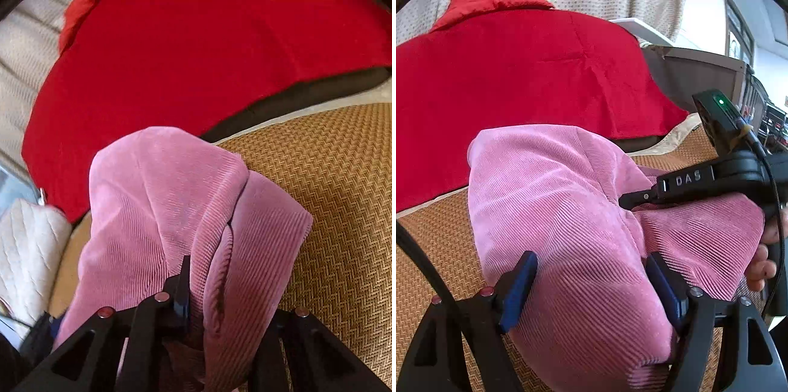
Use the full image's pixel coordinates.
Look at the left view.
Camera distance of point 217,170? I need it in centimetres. 12.3cm
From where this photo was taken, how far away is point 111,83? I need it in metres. 0.311m
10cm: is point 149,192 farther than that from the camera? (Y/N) Y
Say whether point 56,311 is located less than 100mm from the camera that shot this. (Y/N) N
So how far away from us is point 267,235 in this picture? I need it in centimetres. 8.7cm
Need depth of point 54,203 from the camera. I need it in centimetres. 57.4cm
